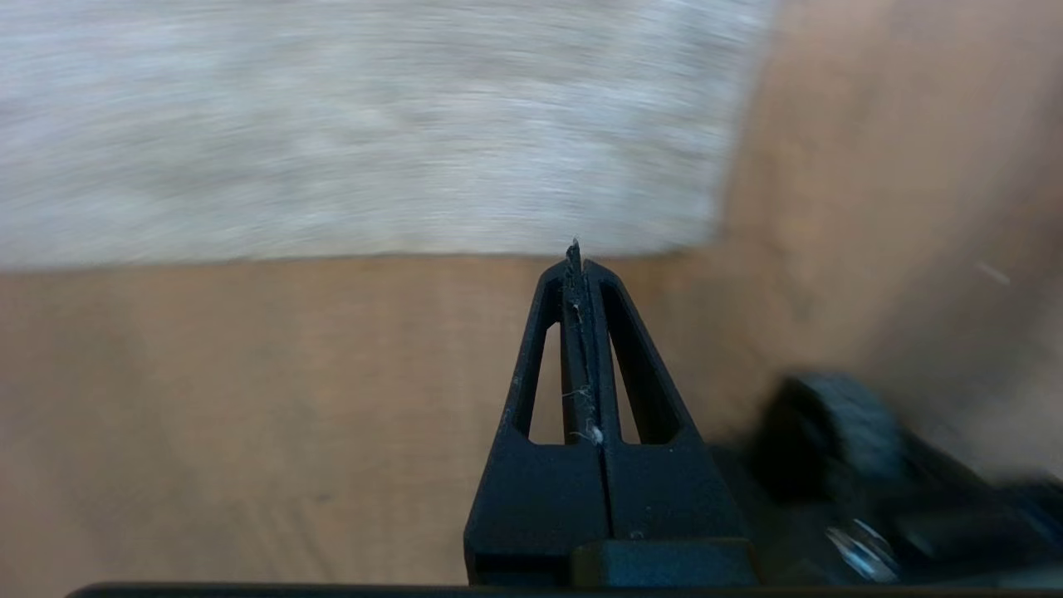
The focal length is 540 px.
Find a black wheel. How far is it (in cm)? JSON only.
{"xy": [828, 445], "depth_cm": 47.8}
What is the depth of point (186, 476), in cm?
53.7
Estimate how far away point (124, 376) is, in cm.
46.6
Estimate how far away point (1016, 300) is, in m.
0.550
